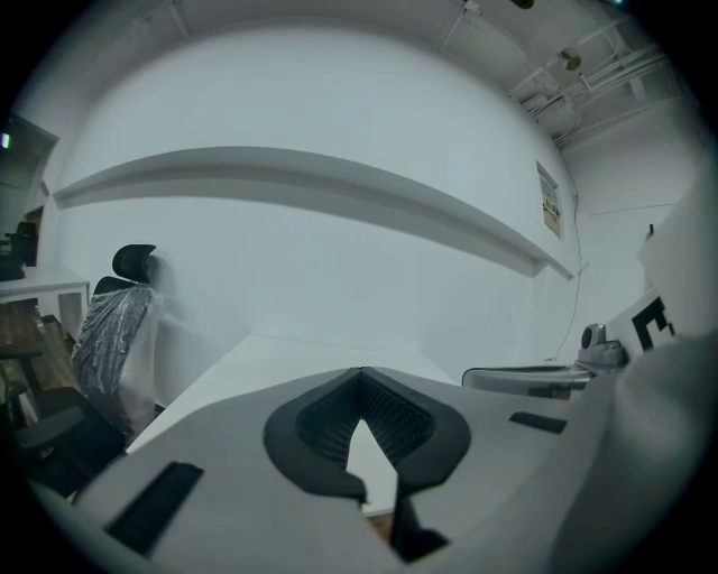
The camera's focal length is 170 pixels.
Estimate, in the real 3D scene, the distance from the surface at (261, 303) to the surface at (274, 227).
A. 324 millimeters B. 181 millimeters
A
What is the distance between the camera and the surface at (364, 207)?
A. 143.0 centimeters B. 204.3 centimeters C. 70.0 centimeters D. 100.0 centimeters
C
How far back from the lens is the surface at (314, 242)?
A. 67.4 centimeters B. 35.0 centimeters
A
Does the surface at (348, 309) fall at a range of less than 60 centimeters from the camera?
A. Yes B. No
B
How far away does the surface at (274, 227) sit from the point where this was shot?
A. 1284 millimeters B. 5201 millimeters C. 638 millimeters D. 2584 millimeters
C
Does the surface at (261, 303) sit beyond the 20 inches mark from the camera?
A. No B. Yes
B
